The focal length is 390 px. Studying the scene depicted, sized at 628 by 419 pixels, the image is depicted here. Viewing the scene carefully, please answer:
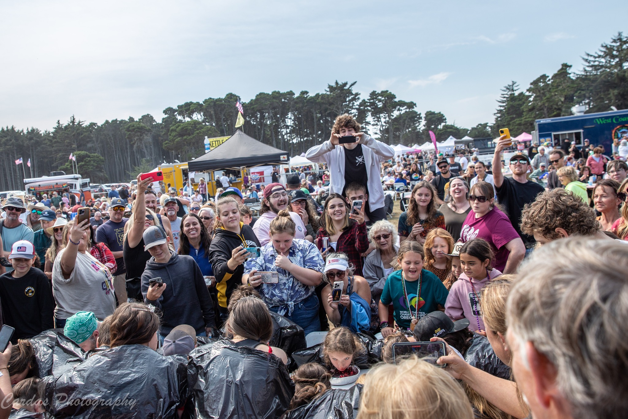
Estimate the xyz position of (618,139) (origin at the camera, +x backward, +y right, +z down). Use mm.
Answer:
(-18234, 14129, -3263)

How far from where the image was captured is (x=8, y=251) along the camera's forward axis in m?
5.31

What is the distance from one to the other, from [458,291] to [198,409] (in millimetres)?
2155

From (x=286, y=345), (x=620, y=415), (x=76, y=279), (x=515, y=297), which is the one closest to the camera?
(x=620, y=415)

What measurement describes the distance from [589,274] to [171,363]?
6.89ft

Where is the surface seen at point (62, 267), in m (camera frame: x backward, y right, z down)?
(-3.59, -2.30, 0.53)

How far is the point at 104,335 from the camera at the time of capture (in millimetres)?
2418

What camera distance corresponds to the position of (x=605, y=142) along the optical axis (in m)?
19.1

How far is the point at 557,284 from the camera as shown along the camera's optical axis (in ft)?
2.19

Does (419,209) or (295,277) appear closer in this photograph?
(295,277)

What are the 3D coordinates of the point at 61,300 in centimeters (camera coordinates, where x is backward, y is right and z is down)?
(-365, -235, 84)

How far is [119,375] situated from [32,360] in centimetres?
139

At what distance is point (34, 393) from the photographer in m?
2.49

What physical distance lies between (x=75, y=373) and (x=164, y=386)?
0.45 meters

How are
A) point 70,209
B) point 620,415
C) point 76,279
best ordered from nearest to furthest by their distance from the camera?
point 620,415 → point 76,279 → point 70,209

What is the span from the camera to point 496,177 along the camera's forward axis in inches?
179

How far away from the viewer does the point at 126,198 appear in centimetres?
2028

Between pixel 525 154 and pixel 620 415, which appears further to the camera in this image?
pixel 525 154

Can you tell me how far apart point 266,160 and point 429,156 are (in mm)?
20747

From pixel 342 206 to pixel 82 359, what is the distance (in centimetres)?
275

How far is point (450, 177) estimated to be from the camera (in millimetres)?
7191

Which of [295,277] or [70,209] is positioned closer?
[295,277]

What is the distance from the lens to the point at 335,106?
258 ft
